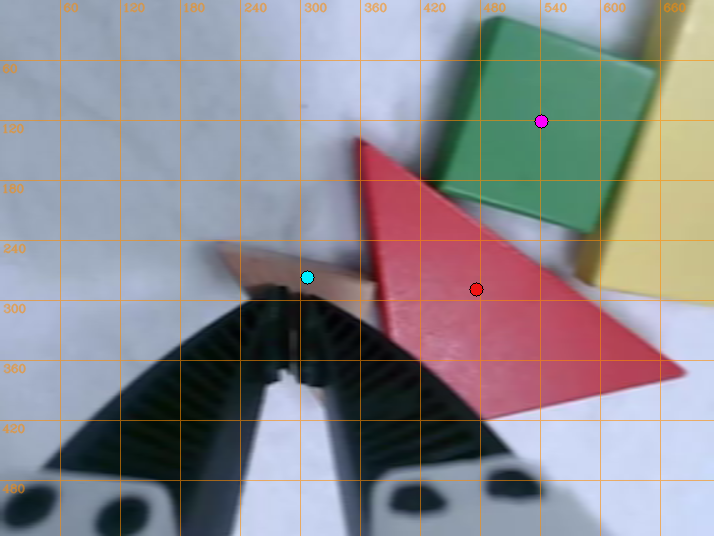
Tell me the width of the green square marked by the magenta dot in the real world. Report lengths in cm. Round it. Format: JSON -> {"value_cm": 4}
